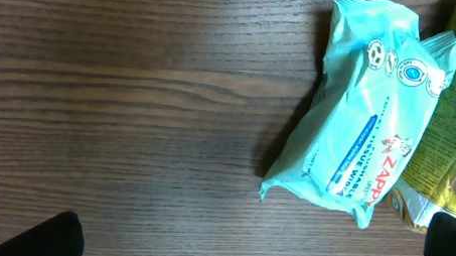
Input: How long is a straight line from the fingertips to the teal packet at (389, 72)? A rough figure will do.
Output: 0.11 metres.
